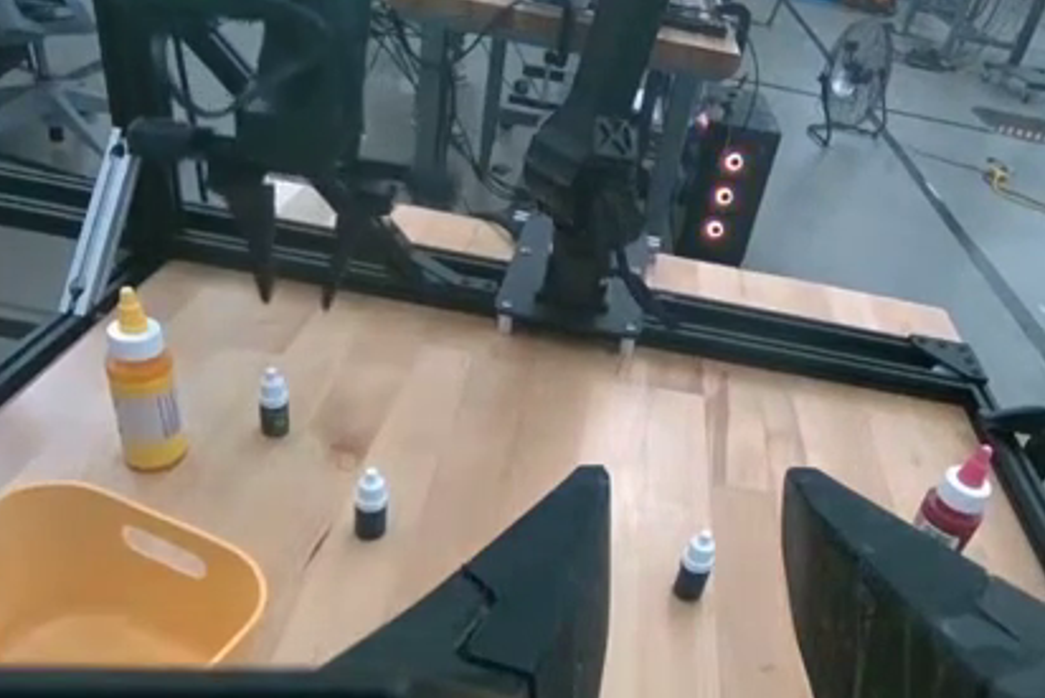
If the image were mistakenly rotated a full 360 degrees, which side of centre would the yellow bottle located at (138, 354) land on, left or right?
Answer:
left
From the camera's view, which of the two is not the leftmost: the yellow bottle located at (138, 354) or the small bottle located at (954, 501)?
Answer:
the small bottle
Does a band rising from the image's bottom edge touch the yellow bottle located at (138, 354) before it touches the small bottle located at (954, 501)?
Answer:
no
